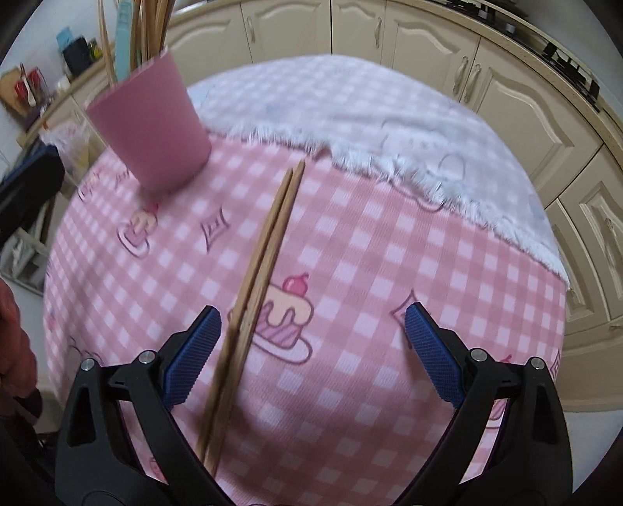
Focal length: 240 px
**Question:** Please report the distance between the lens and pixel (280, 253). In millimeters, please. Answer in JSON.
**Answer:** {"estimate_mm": 152}

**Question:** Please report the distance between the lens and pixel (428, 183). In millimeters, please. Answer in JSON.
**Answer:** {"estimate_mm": 159}

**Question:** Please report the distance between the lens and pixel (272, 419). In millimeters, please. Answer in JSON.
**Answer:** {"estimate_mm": 108}

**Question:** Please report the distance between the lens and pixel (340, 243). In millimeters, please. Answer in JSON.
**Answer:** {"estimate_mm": 153}

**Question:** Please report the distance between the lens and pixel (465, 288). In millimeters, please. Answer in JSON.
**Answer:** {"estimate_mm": 133}

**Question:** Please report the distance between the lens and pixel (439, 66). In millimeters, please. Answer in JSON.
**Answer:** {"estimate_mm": 531}

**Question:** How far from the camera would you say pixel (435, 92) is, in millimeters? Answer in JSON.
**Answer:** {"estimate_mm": 226}

